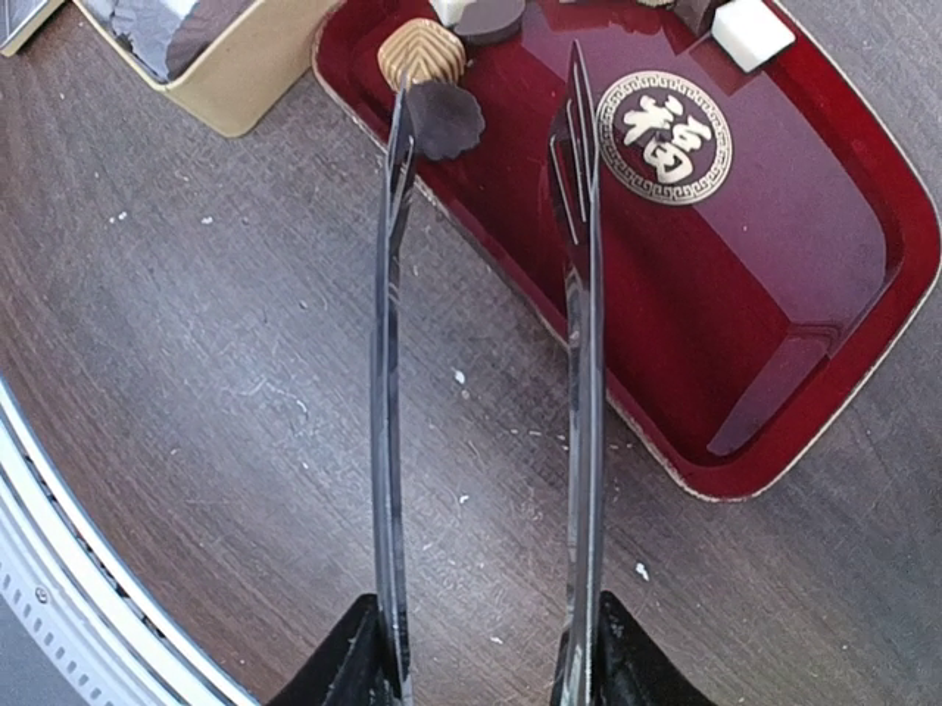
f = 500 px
1. sideways + vertical offset from gripper axis to the red tray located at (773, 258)
Right: 0.111 meters; up: 0.052 meters
2. What lateral offset do the fingertips have to make up to be aligned with the white cube located at (751, 30)?
Right: 0.104 meters
3. distance left right from fingers to the round tan chocolate located at (423, 52)?
Left: 0.021 meters
4. Up or down from the gripper's aim in the wrist cam: how far to the round tan chocolate located at (423, 52)?
Up: 0.121 meters
